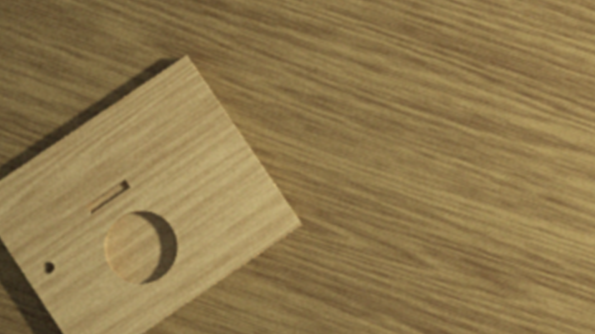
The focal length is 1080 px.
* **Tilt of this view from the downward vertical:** 5°
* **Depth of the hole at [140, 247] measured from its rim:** 0.3 inches
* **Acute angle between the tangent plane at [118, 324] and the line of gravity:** 90°
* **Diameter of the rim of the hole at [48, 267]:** 0.3 inches
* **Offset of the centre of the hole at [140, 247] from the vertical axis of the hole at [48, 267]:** 2.1 inches
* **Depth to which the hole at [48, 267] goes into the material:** 0.3 inches
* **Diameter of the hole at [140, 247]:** 1.7 inches
